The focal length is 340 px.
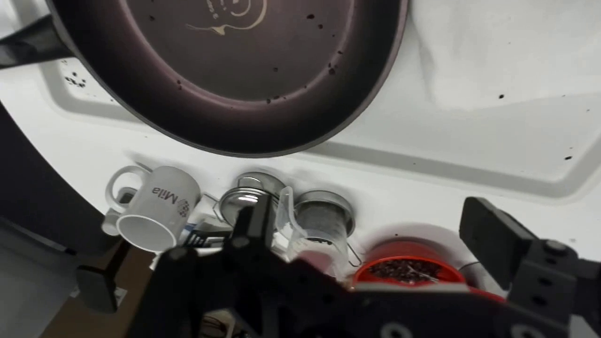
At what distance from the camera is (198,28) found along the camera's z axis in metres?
0.355

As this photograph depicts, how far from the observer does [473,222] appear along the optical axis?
15.1 cm

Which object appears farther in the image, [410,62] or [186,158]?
[186,158]

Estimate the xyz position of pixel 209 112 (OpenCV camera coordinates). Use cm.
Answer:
(-10.4, -6.6, 39.7)

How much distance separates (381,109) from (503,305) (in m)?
0.328

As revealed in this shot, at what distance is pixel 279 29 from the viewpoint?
343mm

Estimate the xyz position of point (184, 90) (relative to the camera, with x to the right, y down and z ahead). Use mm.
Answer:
(-132, -90, 392)

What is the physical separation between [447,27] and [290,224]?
281 mm

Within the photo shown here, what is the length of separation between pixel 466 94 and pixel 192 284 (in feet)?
1.072

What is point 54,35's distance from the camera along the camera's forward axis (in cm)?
36.9

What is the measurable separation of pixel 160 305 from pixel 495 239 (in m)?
0.120

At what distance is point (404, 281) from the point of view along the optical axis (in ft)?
1.705

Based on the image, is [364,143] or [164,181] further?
[164,181]

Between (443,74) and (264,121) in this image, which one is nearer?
(443,74)

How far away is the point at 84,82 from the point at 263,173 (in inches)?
9.97

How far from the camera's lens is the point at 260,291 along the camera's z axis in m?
0.099

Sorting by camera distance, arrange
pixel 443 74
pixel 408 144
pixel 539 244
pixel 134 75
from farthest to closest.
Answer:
pixel 408 144 > pixel 134 75 > pixel 443 74 > pixel 539 244

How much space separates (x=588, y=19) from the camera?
29.8 centimetres

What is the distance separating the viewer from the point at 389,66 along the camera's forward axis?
0.917ft

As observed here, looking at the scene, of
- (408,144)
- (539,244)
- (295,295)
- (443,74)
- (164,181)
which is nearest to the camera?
(295,295)

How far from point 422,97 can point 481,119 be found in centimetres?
7.0

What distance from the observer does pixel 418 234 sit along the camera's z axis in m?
0.523

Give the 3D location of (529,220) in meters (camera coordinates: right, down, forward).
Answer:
(0.299, 0.067, 0.449)
